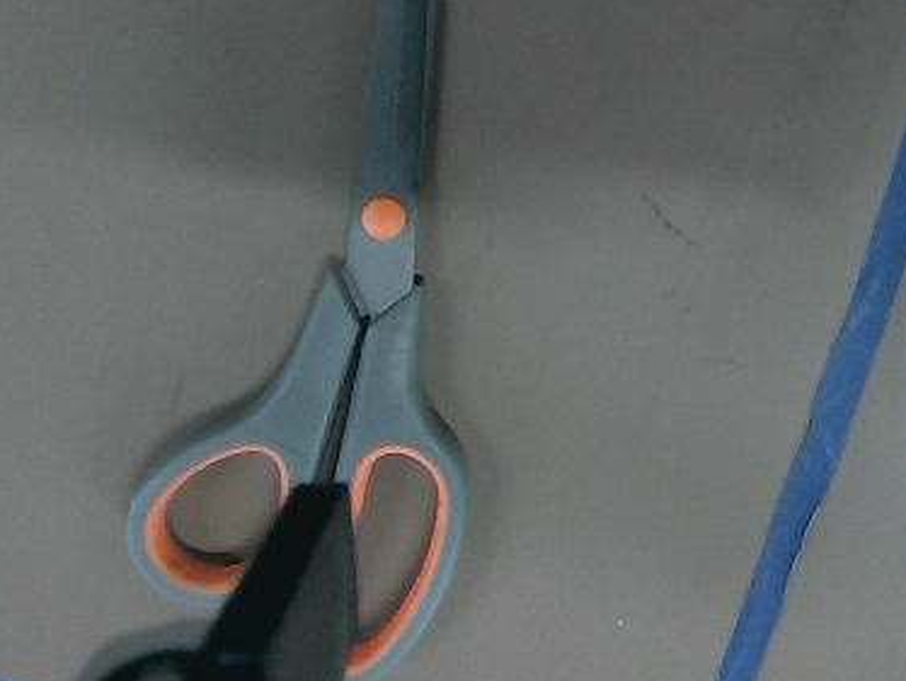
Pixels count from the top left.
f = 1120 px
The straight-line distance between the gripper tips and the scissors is 5 inches.
